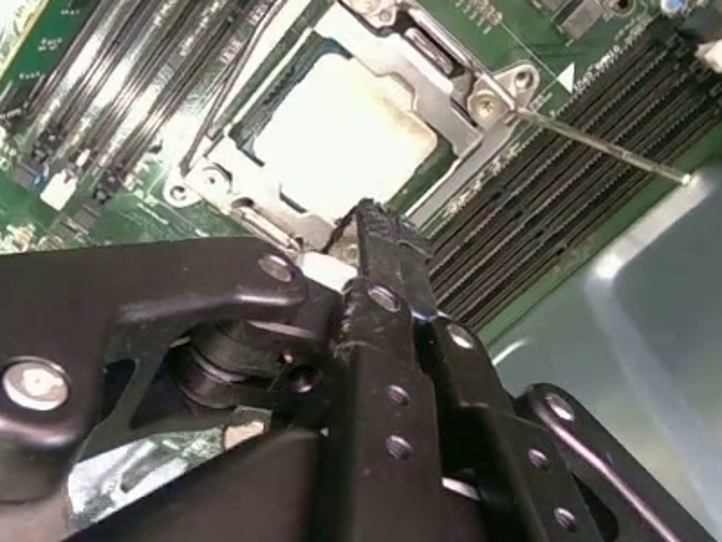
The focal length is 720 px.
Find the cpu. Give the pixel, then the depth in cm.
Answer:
(338,132), 20.8 cm

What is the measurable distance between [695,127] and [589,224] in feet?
0.136

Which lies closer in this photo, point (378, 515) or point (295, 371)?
point (378, 515)

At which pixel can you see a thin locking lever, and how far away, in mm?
[600, 143], 218 mm

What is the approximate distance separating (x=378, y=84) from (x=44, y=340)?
147 millimetres

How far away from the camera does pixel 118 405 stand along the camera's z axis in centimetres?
9.1

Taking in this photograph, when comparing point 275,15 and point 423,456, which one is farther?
point 275,15

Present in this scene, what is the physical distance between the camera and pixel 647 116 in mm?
217

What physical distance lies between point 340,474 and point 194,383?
3.8 cm

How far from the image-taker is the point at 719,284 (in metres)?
0.204

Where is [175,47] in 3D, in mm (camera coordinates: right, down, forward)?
(-52, -62, 198)

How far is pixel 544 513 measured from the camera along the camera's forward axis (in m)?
0.082

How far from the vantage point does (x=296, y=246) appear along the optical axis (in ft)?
0.751

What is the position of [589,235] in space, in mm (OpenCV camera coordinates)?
(74, -11, 237)

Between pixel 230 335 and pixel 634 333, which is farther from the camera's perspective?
pixel 634 333

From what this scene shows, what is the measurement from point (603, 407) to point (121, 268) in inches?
6.10

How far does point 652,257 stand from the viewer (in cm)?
23.0

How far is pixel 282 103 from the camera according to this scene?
0.203m

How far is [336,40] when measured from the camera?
19.7 cm
